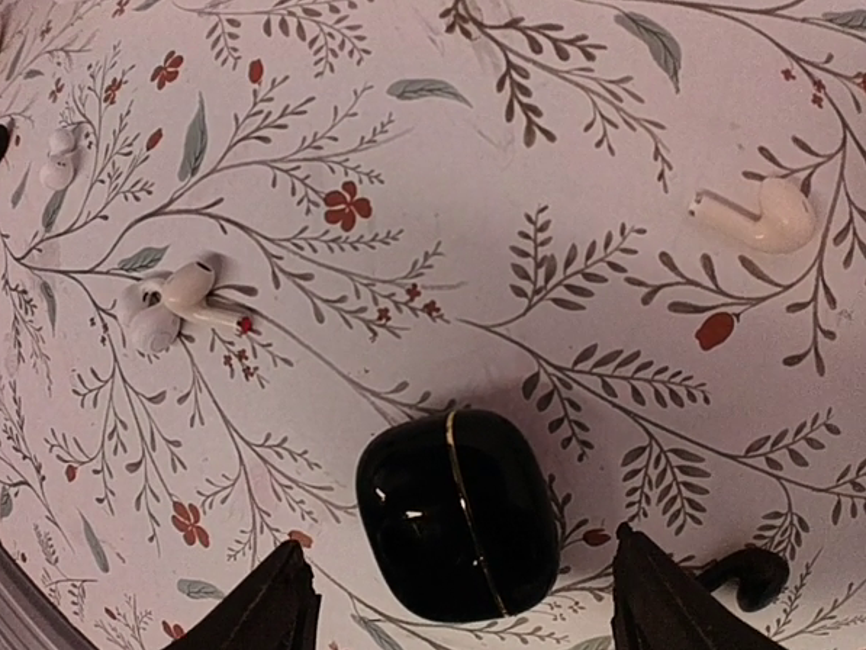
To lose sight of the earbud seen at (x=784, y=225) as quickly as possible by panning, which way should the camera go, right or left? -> left
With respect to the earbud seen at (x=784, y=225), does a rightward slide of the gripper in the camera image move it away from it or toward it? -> toward it
